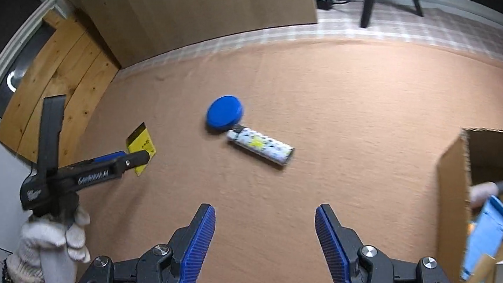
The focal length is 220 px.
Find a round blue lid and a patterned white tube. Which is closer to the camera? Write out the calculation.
Round blue lid: at (225, 112), depth ~ 27.1 cm
Patterned white tube: at (261, 148), depth ~ 23.5 cm
Depths: 23.5 < 27.1
Closer: patterned white tube
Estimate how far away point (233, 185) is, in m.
0.238
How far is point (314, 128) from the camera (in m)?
0.236
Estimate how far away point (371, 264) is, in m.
0.066
